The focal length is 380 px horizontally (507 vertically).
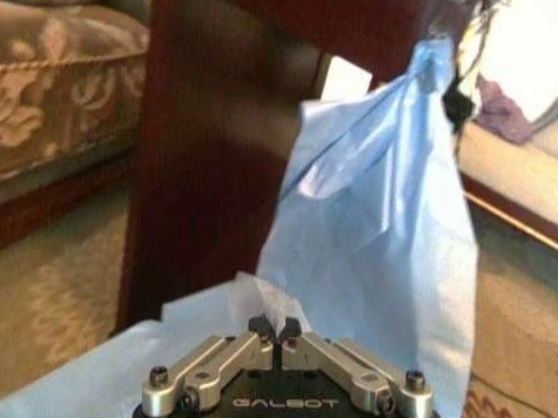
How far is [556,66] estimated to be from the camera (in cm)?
215.0

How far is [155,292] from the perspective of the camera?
76.6 centimetres

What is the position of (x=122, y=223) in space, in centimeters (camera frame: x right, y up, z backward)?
(-50.2, -3.6, -119.5)

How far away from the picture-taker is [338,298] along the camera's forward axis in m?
0.55

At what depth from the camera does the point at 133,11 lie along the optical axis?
3.718 ft

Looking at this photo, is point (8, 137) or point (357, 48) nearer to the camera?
point (357, 48)

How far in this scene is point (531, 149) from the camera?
216.9 centimetres

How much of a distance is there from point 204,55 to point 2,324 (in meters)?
0.67

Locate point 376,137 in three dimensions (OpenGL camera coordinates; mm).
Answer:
(120, 66, -482)

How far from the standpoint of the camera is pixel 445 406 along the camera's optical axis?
0.49m

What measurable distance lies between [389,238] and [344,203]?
0.07m

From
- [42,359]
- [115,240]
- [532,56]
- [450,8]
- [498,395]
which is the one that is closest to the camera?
[450,8]

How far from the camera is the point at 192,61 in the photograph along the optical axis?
62.5 cm

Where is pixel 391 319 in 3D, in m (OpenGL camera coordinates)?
(0.146, -0.108, -0.509)

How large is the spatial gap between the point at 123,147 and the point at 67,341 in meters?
0.51

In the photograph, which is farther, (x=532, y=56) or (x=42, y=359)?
(x=532, y=56)

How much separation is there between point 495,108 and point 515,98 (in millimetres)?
179

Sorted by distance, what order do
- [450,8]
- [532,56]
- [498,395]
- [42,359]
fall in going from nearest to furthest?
1. [450,8]
2. [42,359]
3. [498,395]
4. [532,56]

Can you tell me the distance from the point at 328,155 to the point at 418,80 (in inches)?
4.97

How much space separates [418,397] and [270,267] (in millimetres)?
466

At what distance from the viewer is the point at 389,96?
0.48 meters

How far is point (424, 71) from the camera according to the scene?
1.538 ft

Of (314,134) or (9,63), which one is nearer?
(314,134)
